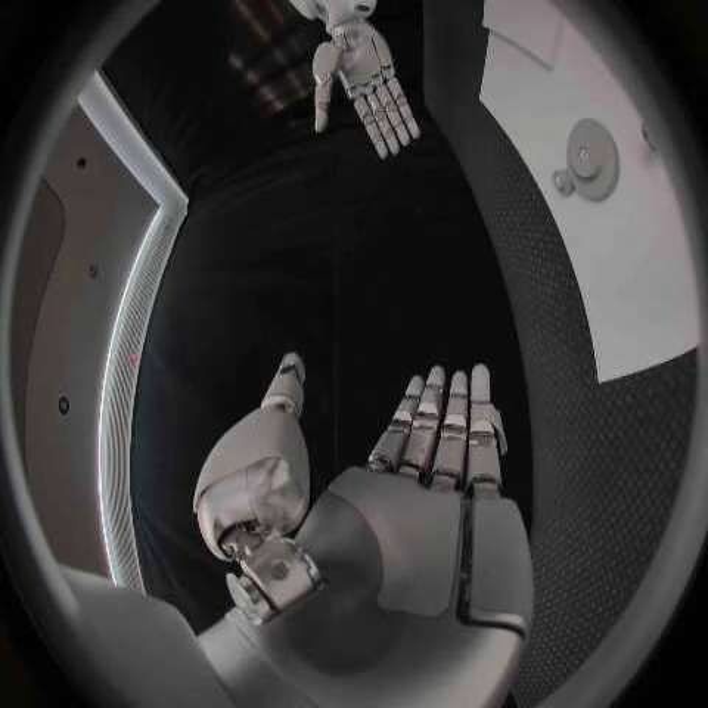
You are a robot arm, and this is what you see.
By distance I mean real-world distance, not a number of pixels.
> Compute the norm of the vector from point column 518, row 311 to point column 369, row 173.
Estimated: 82.5 cm.
> I need to know which is nearer the camera, point column 518, row 311 or point column 369, row 173.
That would be point column 518, row 311.
> nearer the camera? point column 317, row 311 or point column 331, row 195
The nearer one is point column 317, row 311.
> dist point column 317, row 311 to point column 337, row 191?
About 48.1 cm, straight-line.
> Is point column 337, row 191 less than 170 cm away from where the picture was taken?
yes
> From the camera, how far is point column 311, row 283?
64.4 cm or so.
> Tell me if point column 301, row 224 is nearer to the camera than 30 cm.
no
